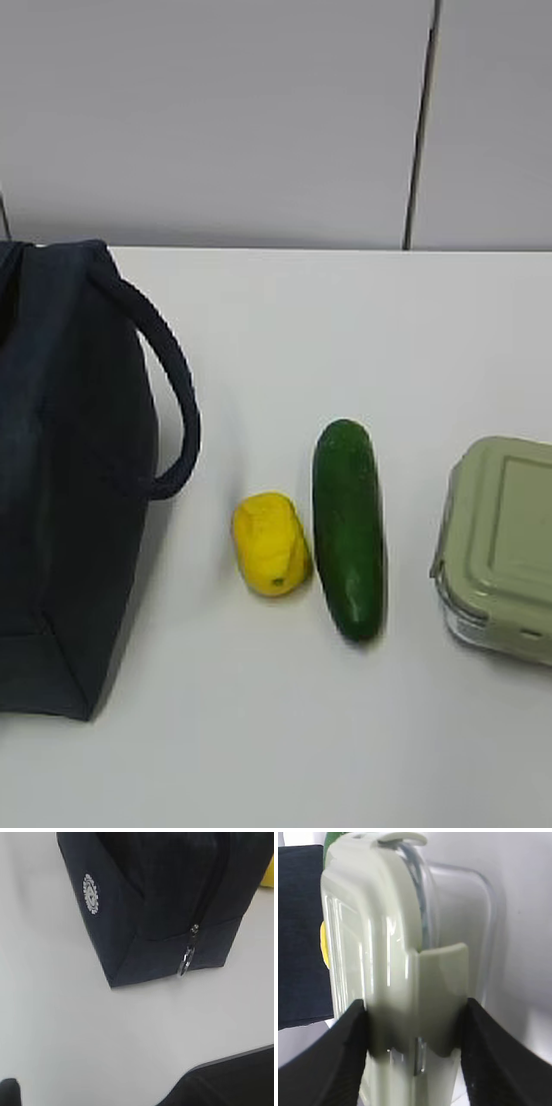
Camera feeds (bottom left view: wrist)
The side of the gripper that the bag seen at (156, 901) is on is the right.
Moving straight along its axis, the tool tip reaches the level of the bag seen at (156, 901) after 15.8 centimeters.
